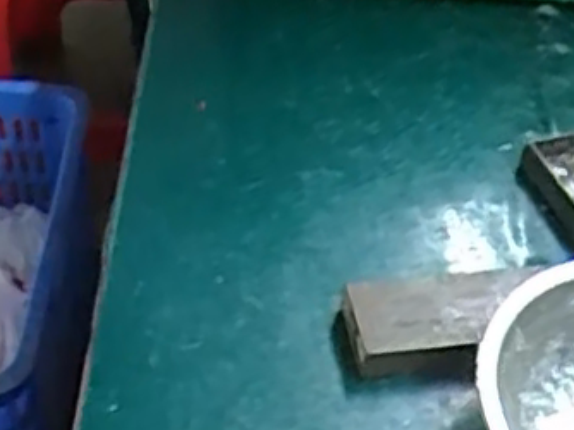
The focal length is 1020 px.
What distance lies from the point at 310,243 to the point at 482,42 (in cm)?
16.9

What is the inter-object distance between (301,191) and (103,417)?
14.1cm

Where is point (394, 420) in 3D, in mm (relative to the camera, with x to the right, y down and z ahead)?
(39, 74, 365)

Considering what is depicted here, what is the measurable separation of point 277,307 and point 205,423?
2.34 inches

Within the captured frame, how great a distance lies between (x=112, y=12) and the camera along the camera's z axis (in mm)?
1483

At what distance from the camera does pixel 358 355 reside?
1.216 feet

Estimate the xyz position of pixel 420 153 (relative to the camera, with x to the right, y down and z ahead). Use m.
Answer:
(0.061, -0.028, 0.468)

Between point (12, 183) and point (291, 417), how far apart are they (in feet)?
2.851

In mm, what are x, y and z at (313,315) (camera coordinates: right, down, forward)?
(10, 39, 394)

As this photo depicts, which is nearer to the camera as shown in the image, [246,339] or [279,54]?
[246,339]

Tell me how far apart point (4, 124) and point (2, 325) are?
212 millimetres

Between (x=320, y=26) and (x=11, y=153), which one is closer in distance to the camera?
(x=320, y=26)

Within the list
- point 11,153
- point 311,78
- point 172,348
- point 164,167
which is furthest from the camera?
point 11,153

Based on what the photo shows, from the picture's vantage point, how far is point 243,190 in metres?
0.443

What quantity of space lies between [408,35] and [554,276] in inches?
7.90

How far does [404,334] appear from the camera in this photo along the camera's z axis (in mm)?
373

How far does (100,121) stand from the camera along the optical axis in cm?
104.3

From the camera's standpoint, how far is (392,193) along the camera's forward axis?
1.473 ft

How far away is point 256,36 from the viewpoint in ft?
1.680

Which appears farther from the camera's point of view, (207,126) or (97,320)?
(207,126)

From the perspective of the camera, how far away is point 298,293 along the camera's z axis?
15.83 inches

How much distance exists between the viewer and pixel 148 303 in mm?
395

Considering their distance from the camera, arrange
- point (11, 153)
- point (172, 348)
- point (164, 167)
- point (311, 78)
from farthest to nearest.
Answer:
point (11, 153) → point (311, 78) → point (164, 167) → point (172, 348)
